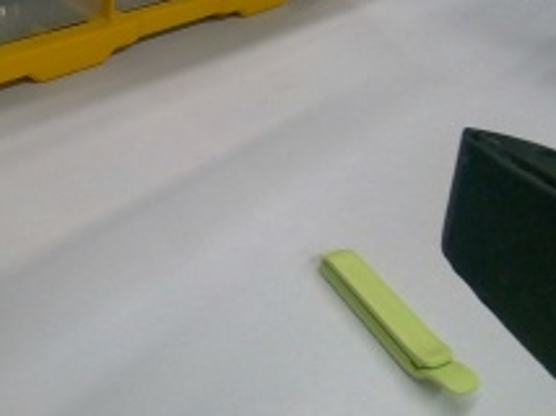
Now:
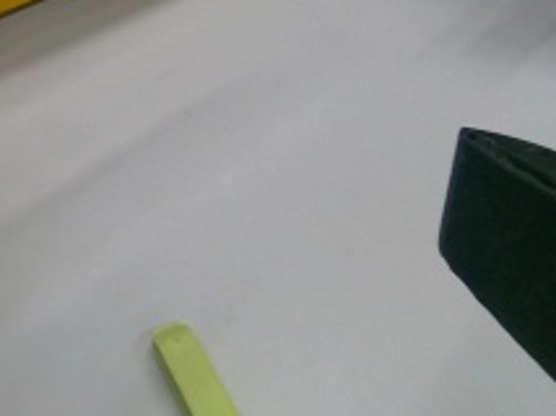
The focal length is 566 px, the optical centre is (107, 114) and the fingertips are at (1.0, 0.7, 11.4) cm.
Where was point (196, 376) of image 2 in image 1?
[367, 281]
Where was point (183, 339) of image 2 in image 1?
[350, 257]
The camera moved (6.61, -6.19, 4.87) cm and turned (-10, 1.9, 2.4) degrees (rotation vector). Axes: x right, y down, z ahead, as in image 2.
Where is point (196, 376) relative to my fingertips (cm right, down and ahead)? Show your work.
Same point in image 1: (367, 281)
Lens distortion: small
Corrected for the turn = (367, 281) rotated by (10, -1.9, -2.4) degrees = (341, 166)
Parallax in y = 166 - 376 = -210 px
Pixels from centre = 166 - 114 = 52 px
Depth = (focal length · move down - pixels from centre · move ahead) / parallax = (566 · (-6.19) - 52 · 4.87) / (-210) = (-3503.54 - 253.24) / (-210) = -3756.78 / (-210) = 17.9 cm
Right of the camera = (x - centre x) · depth / focal length = (196 - 107) · 17.9 / 566 = 2.8 cm
Down from the camera = (y - centre y) · depth / focal length = (376 - 114) · 17.9 / 566 = 8.3 cm
Offset = (right, down, depth) - fingertips = (2.8, 8.3, 17.9) - (1.0, 0.7, 11.4) = (1.8, 7.6, 6.5) cm
Between the fingers? no
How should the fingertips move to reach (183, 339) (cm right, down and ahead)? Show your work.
Same point in image 1: (350, 257)
Lens distortion: small
Corrected for the turn = (350, 257) rotated by (10, -1.9, -2.4) degrees = (326, 145)
Parallax in y = 145 - 339 = -194 px
Pixels from centre = 145 - 114 = 31 px
Depth = (focal length · move down - pixels from centre · move ahead) / parallax = (566 · (-6.19) - 31 · 4.87) / (-194) = (-3503.54 - 150.97) / (-194) = -3654.51 / (-194) = 18.8 cm
Right of the camera = (x - centre x) · depth / focal length = (183 - 107) · 18.8 / 566 = 2.5 cm
Down from the camera = (y - centre y) · depth / focal length = (339 - 114) · 18.8 / 566 = 7.5 cm
Offset = (right, down, depth) - fingertips = (2.5, 7.5, 18.8) - (1.0, 0.7, 11.4) = (1.5, 6.8, 7.4) cm
Between the fingers? no
